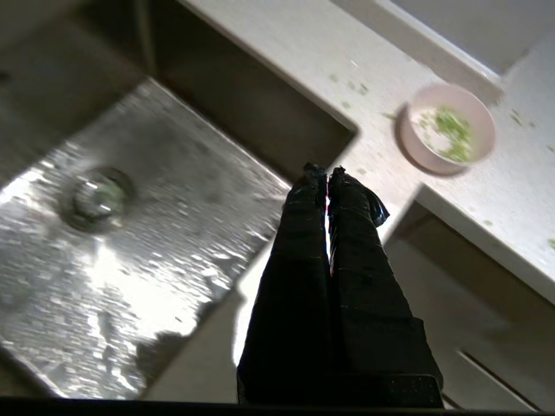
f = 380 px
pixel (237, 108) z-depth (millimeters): 610
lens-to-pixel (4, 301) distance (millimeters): 549
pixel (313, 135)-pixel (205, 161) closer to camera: pixel (313, 135)
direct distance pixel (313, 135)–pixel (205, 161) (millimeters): 214
